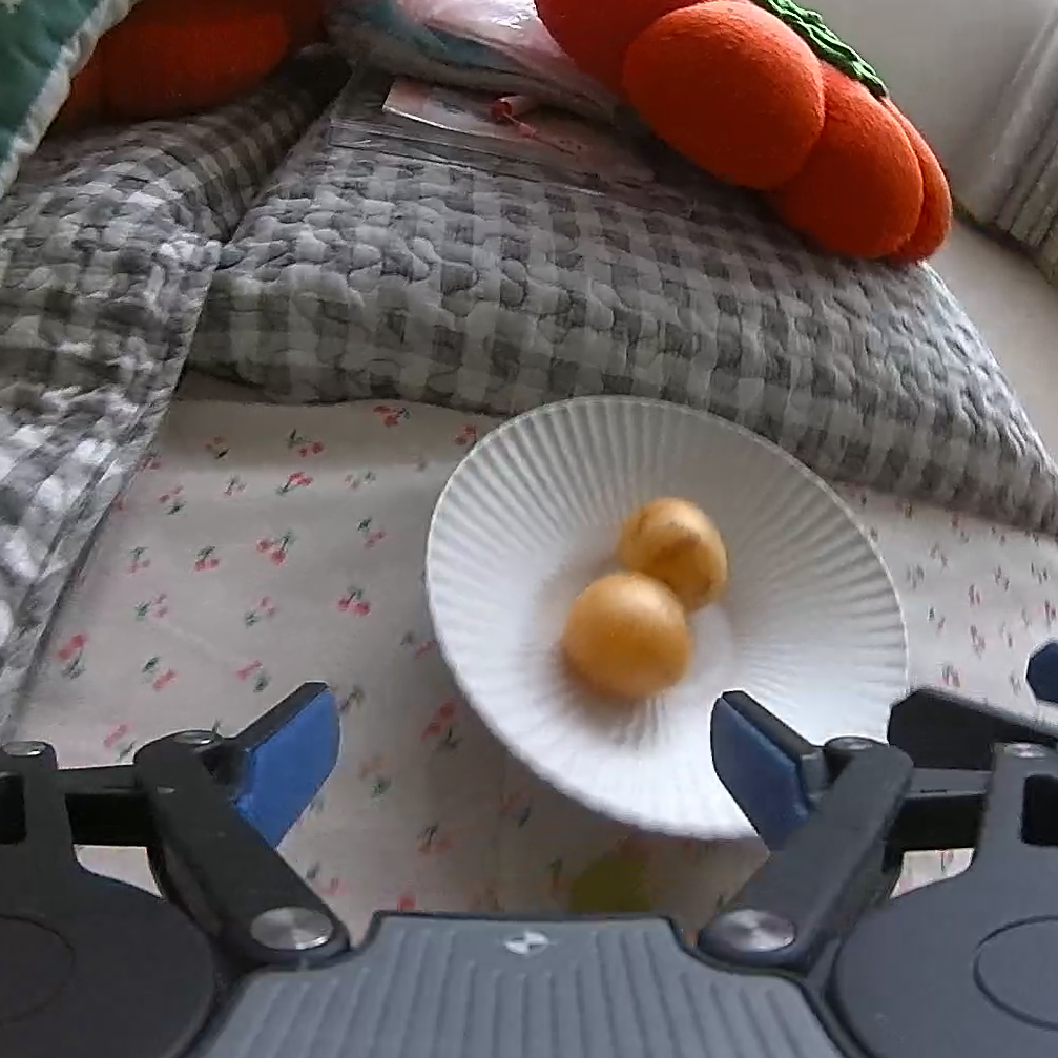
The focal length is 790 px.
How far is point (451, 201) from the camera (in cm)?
40.9
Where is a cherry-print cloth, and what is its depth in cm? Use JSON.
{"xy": [260, 558], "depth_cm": 32.2}
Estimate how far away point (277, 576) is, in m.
0.318
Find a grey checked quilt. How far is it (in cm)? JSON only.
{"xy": [405, 265], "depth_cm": 37.1}
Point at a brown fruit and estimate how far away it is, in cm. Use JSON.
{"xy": [627, 639], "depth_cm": 28.4}
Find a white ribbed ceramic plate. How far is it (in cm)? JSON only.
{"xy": [808, 625], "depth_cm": 33.2}
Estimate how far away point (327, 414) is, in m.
0.377
